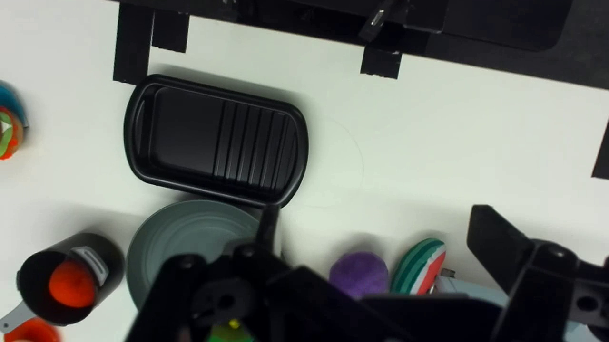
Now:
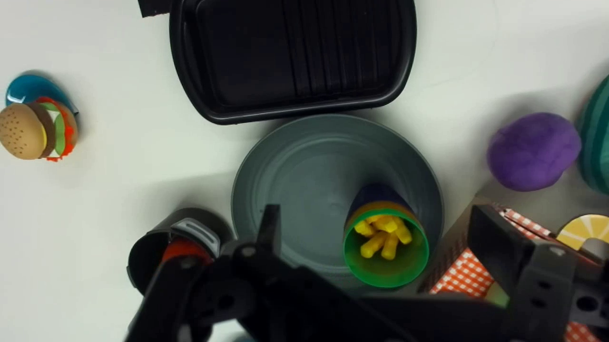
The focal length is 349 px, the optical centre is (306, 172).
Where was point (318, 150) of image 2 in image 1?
[215, 224]
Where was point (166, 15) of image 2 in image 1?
[133, 86]
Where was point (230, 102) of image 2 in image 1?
[160, 165]
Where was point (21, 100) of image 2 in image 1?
out of view
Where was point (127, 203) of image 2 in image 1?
[41, 212]
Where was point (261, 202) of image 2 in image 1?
[158, 249]
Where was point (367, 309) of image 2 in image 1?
on the gripper
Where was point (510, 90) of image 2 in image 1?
[361, 228]
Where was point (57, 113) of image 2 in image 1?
[9, 125]
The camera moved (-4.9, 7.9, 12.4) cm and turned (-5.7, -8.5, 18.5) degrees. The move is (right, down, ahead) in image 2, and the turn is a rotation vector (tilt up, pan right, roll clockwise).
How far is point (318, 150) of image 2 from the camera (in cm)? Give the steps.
In image 1: (215, 224)
Lens distortion: small
Without the rotation = (215, 224) rotated by (5.7, 8.5, -18.5) degrees = (283, 206)
Parallax in y = 206 - 150 = 56 px
Pixels from centre = 206 - 172 = 34 px
Depth = (focal length · move down - pixels from centre · move ahead) / parallax = (349 · 7.9 - 34 · 12.4) / 56 = (2757.1 - 421.6) / 56 = 2335.5 / 56 = 41.7 cm
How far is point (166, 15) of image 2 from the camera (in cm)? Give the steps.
In image 1: (133, 86)
Lens distortion: small
Without the rotation = (133, 86) rotated by (5.7, 8.5, -18.5) degrees = (167, 105)
Parallax in y = 105 - 15 = 90 px
Pixels from centre = 105 - 172 = -67 px
Depth = (focal length · move down - pixels from centre · move ahead) / parallax = (349 · 7.9 - (-67) · 12.4) / 90 = (2757.1 - (-830.8)) / 90 = 3587.9 / 90 = 39.9 cm
